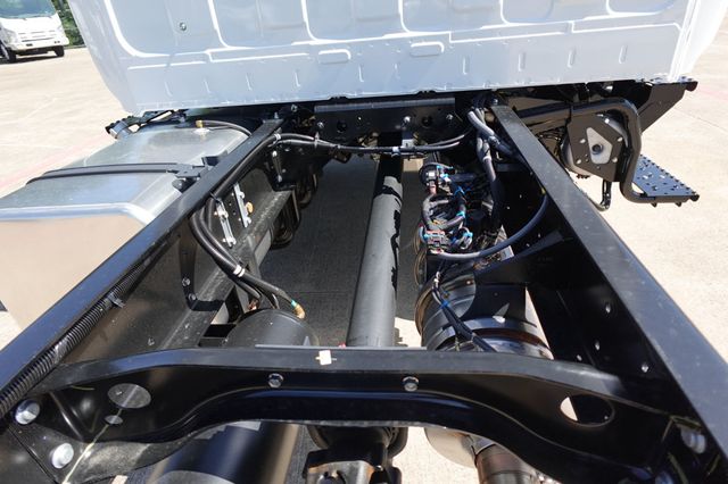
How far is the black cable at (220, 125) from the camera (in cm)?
153.1
